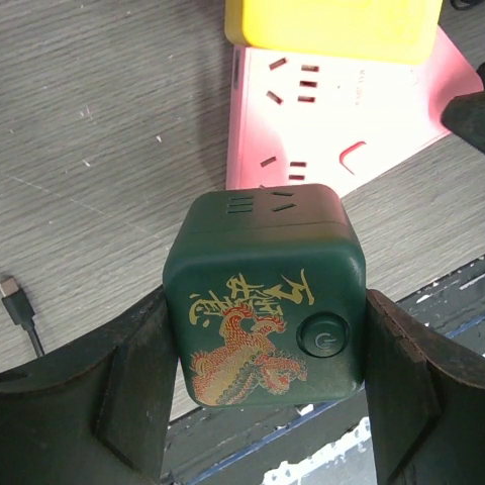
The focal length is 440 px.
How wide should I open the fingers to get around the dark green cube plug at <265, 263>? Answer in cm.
5.5 cm
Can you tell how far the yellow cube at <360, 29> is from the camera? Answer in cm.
12.4 cm
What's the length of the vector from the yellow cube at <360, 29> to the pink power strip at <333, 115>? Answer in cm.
6.9 cm
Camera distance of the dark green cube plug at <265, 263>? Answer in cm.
11.6 cm
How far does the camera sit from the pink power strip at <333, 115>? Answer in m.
0.193 m
